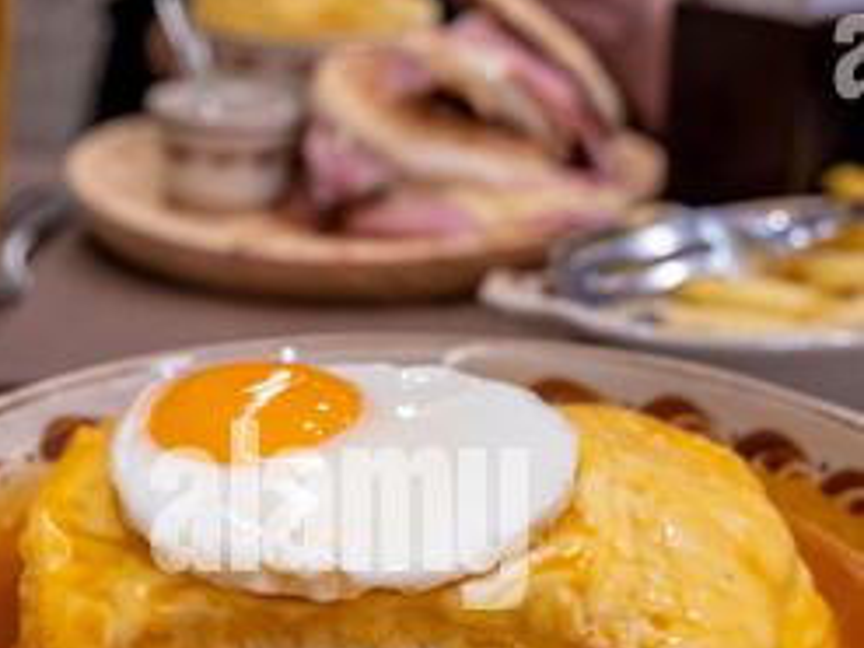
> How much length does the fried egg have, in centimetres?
8.4 centimeters
